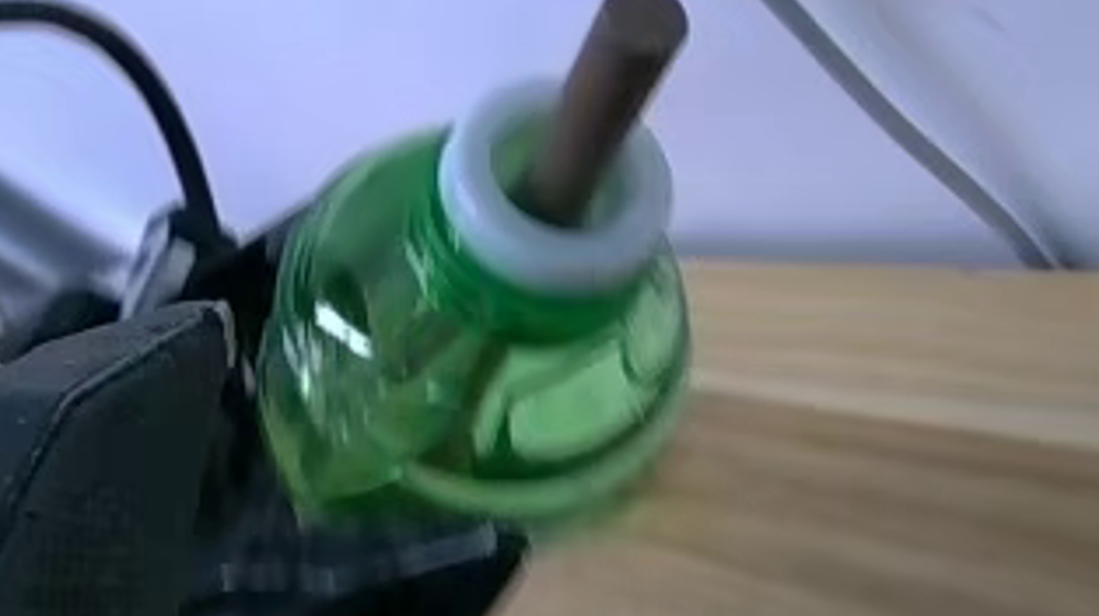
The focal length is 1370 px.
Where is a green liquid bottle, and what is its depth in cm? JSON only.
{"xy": [470, 358], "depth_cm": 14.0}
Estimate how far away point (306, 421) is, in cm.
15.1
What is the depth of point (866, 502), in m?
0.448
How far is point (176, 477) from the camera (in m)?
0.093
